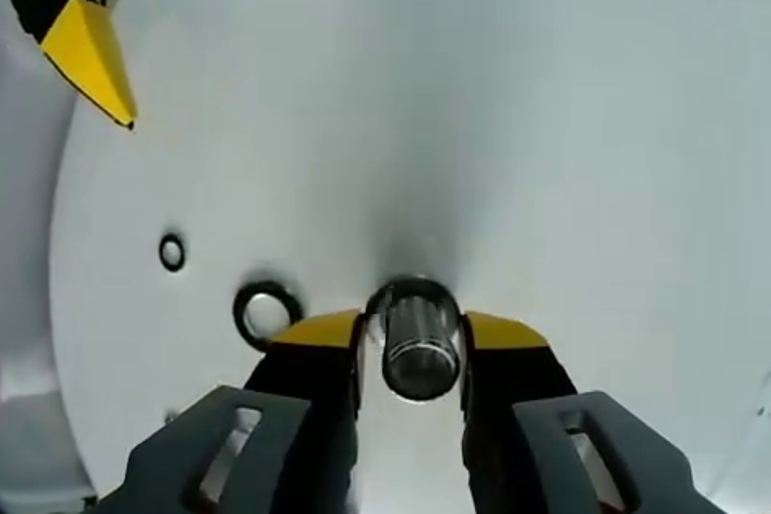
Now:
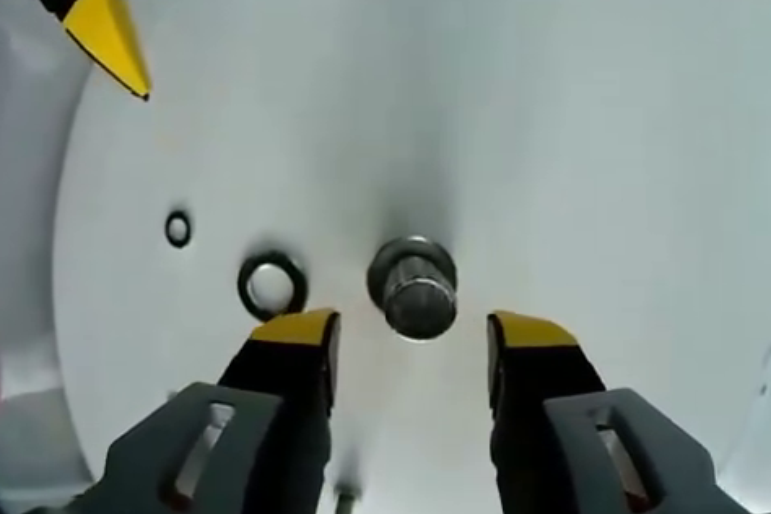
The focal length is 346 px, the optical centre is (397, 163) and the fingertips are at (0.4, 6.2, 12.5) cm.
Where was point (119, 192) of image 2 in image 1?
[114, 212]
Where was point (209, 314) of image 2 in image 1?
[204, 337]
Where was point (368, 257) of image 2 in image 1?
[367, 289]
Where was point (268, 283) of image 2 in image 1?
[264, 312]
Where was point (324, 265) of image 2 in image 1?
[321, 295]
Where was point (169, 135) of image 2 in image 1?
[161, 157]
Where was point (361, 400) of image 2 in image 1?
[370, 418]
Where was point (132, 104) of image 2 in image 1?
[119, 130]
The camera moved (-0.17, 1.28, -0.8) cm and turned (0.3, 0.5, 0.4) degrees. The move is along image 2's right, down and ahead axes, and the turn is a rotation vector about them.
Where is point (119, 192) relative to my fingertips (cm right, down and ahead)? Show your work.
In image 1: (114, 212)
Lens distortion: too large to triangulate
Estimated depth ~ 15.4 cm
Right of the camera ~ -16.3 cm
Down from the camera ~ 1.7 cm
From the fingertips = (right, down, depth) - fingertips = (-16.3, 1.7, 15.4) - (0.4, 6.2, 12.5) = (-16.7, -4.5, 2.9) cm
Between the fingers? no
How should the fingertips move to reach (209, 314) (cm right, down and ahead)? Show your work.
In image 1: (204, 337)
Lens distortion: too large to triangulate
Estimated depth ~ 14.1 cm
Right of the camera ~ -9.3 cm
Down from the camera ~ 7.5 cm
From the fingertips = (right, down, depth) - fingertips = (-9.3, 7.5, 14.1) - (0.4, 6.2, 12.5) = (-9.7, 1.3, 1.6) cm
Between the fingers? no
